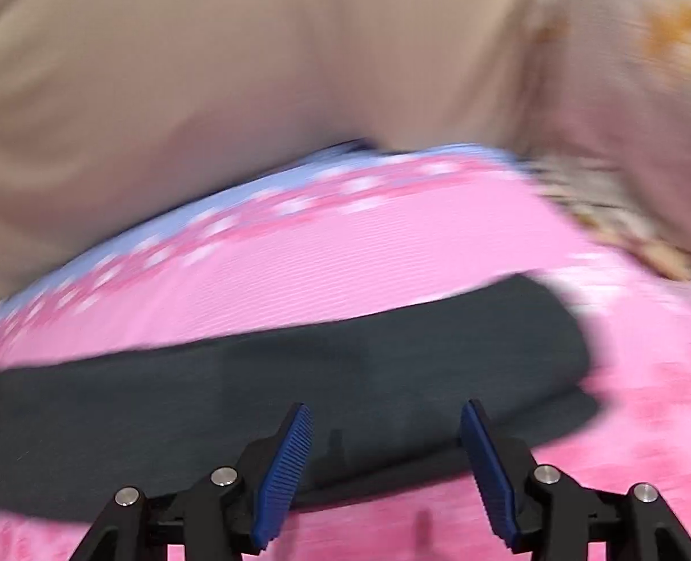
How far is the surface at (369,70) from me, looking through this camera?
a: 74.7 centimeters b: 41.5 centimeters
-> b
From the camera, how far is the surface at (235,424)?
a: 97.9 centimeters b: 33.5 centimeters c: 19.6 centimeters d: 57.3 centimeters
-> c
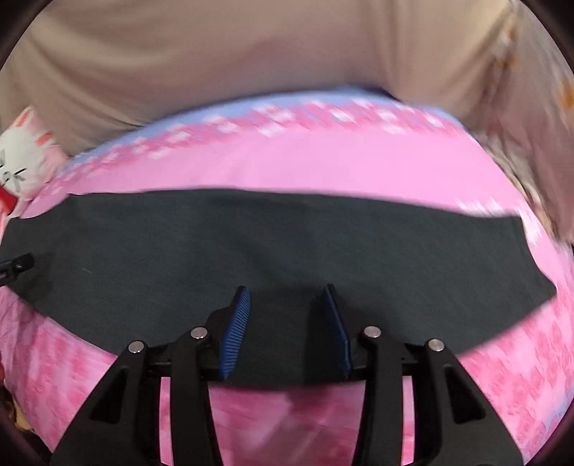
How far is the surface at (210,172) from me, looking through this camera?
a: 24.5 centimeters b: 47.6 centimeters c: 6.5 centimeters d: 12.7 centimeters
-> a
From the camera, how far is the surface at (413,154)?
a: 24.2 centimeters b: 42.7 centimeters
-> a
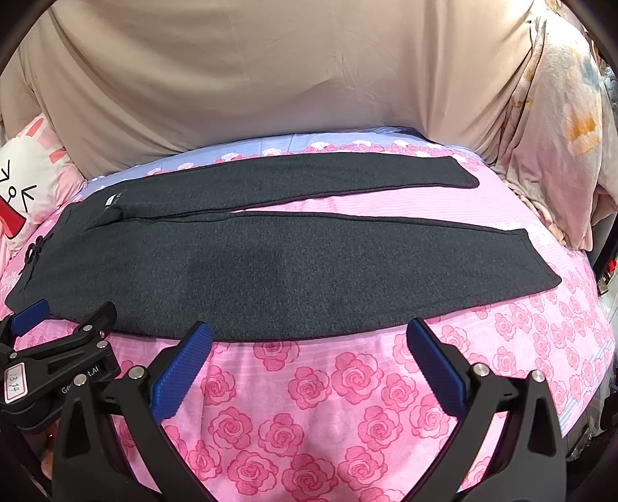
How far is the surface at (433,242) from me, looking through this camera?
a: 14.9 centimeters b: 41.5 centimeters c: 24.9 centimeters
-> c
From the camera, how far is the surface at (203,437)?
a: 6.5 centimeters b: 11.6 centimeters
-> b
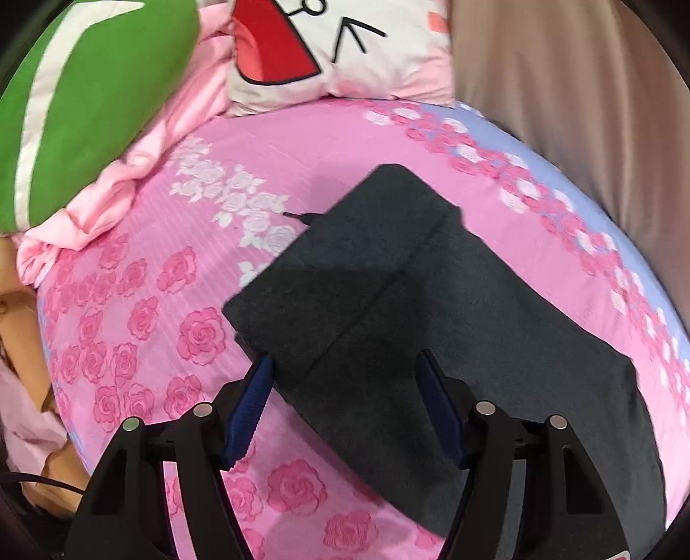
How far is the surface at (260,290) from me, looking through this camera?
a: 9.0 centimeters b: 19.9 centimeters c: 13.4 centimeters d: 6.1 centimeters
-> c
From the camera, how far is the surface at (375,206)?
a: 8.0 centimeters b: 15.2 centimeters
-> b
